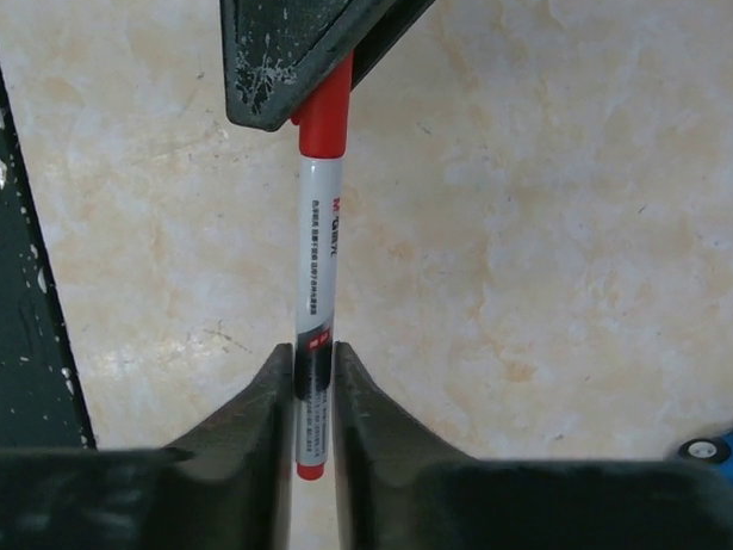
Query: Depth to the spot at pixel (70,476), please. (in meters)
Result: about 0.032 m
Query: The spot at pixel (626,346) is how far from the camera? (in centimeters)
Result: about 34.9 cm
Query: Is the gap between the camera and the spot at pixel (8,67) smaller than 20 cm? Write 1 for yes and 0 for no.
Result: 0
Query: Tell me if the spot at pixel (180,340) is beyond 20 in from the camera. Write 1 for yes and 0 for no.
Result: 0
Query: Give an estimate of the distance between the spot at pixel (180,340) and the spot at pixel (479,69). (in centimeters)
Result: about 23.9 cm
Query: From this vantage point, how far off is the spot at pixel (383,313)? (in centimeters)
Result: about 32.3 cm
